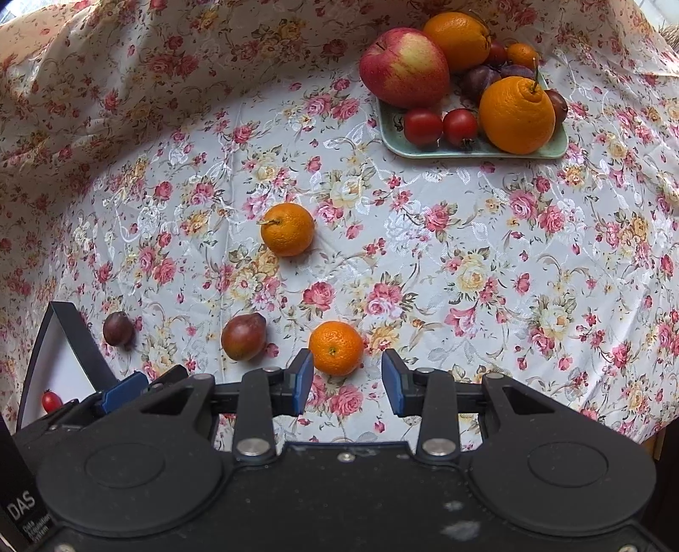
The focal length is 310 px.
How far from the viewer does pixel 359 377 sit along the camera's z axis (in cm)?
24.2

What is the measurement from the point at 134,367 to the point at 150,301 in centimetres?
7.6

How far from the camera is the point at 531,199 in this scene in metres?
0.239

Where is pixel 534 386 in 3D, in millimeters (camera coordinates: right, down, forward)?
(154, 90, 219)

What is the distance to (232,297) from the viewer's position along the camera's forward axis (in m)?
0.263

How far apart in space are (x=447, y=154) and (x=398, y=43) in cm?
10.3

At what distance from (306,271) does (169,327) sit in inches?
5.91

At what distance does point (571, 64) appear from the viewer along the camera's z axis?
0.804 feet

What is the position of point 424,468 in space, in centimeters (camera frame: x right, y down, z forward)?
(1.4, 3.6, 5.1)

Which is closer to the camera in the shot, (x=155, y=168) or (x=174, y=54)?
(x=174, y=54)

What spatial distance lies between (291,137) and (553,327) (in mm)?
290

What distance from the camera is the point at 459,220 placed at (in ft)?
0.808

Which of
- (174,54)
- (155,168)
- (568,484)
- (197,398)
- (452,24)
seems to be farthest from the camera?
(155,168)

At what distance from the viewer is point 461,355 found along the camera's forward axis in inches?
9.19

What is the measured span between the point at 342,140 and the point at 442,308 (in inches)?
6.71

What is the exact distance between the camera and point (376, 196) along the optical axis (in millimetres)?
259

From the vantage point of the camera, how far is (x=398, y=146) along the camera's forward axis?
10.04 inches

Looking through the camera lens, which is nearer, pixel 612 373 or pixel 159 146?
pixel 612 373

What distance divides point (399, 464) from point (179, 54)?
0.361 m

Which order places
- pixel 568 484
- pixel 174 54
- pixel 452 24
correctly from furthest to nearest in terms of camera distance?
1. pixel 174 54
2. pixel 452 24
3. pixel 568 484

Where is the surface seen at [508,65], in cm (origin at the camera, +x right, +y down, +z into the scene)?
(15.8, -21.1, 23.2)

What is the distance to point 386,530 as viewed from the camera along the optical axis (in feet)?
0.120

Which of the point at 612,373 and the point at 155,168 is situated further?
the point at 155,168
